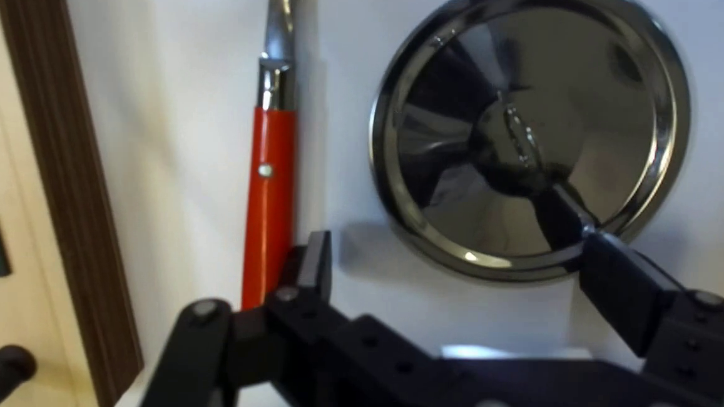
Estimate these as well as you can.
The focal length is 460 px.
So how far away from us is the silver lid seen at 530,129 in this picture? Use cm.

approx. 14.7 cm

